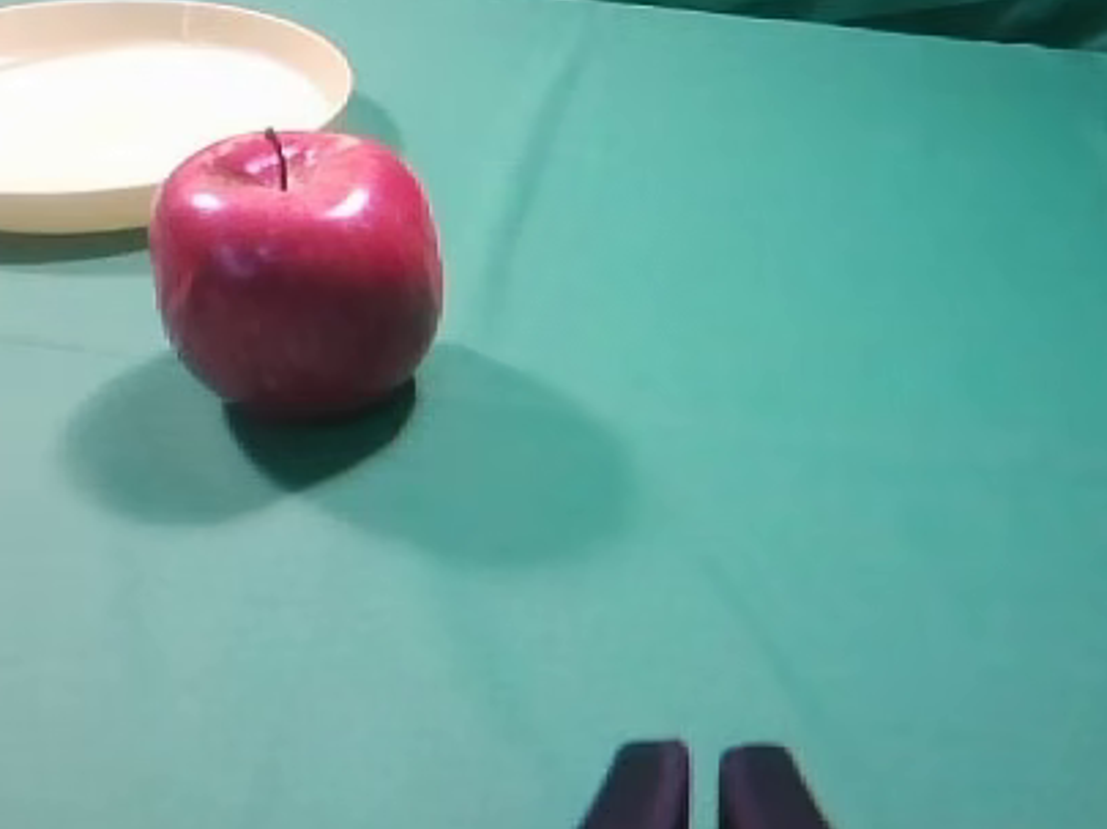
Is the apple small enough across to fit a 0.2 m opening? Return JSON.
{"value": true}
If I'm looking through this camera, how far away is the yellow plate in m? Return JSON.
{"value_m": 0.523}
What's the depth of the green cloth at pixel [925, 414] in this frame in m? Return JSON.
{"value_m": 0.408}
Distance of the yellow plate at pixel [45, 116] relative to the apple at pixel [293, 239] in m? Return JSON.
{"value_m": 0.249}
Let me know the depth of the apple. In m, please. Return JSON.
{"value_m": 0.339}
